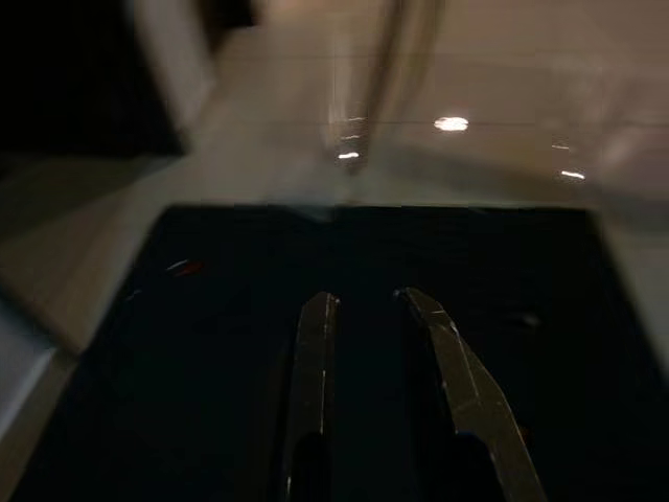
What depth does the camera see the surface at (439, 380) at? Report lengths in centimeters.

about 7.5 centimeters

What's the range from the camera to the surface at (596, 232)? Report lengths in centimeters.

about 103.1 centimeters

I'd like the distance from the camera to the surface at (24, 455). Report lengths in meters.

about 0.754 meters

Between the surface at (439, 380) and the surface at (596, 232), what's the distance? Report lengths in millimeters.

about 1136 millimeters

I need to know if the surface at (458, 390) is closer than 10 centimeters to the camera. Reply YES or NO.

YES

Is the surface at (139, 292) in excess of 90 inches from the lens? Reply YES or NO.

NO

